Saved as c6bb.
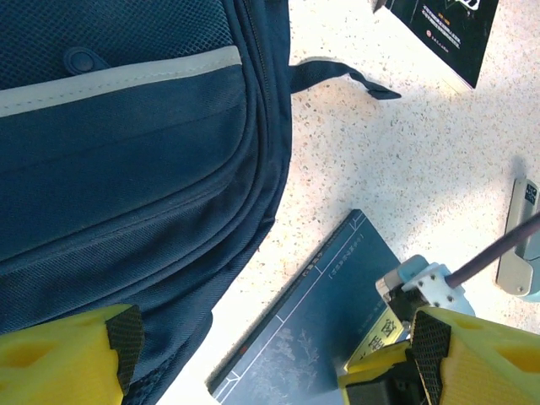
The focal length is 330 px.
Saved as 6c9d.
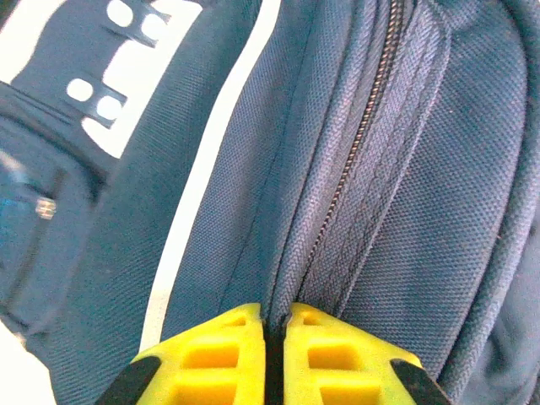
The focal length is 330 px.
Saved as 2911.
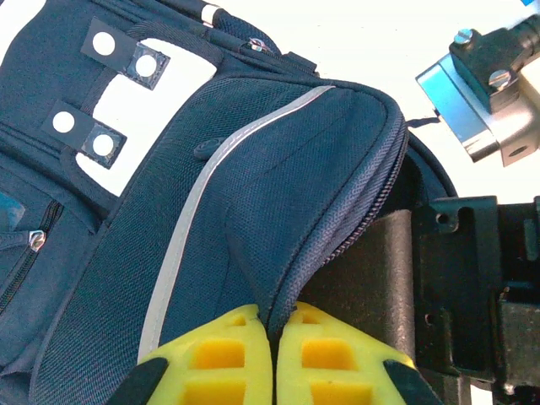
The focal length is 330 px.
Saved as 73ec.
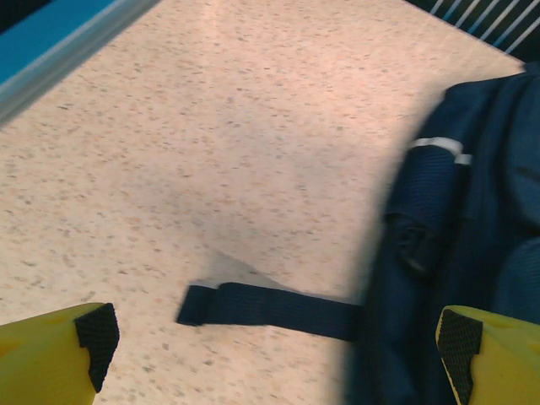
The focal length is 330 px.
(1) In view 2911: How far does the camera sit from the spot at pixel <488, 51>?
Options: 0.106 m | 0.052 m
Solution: 0.106 m
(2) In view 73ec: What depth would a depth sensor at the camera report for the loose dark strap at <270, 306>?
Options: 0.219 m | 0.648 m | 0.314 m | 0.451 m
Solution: 0.219 m
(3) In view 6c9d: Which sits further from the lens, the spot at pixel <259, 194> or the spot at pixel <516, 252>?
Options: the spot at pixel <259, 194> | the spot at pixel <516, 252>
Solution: the spot at pixel <259, 194>
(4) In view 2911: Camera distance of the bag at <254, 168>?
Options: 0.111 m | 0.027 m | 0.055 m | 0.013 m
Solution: 0.111 m
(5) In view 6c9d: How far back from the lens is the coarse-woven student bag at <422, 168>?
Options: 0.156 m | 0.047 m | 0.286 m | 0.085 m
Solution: 0.085 m
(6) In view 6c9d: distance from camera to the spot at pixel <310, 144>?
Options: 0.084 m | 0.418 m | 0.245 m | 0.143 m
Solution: 0.084 m
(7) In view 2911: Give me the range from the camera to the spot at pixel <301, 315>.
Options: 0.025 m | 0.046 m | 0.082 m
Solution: 0.082 m
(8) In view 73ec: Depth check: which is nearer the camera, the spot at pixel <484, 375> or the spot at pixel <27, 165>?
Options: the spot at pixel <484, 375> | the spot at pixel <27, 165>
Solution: the spot at pixel <484, 375>
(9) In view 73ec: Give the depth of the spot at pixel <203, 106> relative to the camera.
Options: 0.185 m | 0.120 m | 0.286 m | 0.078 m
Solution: 0.286 m
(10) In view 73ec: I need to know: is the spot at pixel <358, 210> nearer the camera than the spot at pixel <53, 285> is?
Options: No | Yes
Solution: No
